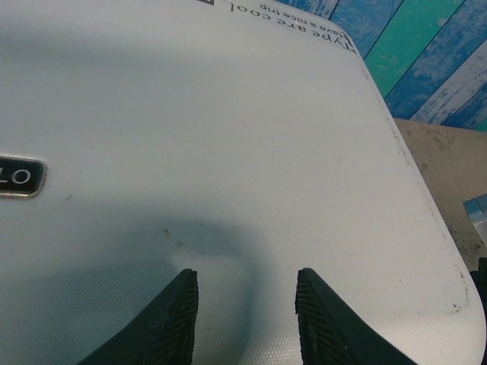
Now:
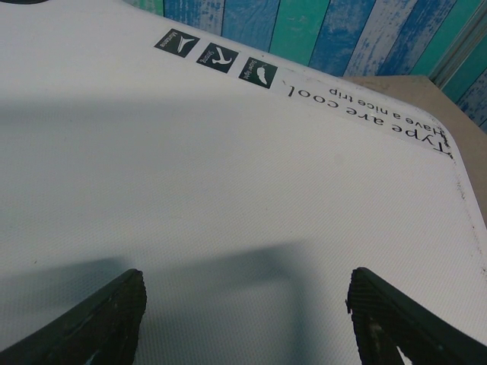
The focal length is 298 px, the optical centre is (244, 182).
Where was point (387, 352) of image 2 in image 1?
on the gripper
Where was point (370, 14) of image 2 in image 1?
[459, 66]
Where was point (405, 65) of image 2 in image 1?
[473, 119]
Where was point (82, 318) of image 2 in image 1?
on the gripper
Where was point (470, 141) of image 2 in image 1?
out of view
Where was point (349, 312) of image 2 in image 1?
on the gripper
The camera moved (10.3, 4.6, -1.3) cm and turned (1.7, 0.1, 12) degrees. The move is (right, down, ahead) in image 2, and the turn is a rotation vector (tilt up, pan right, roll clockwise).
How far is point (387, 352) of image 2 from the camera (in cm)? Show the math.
Match in image 1: it moves with the camera, so can't triangulate
Depth ≈ 7.9 cm
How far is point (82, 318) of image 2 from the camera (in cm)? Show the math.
Match in image 1: it moves with the camera, so can't triangulate
Depth ≈ 6.4 cm
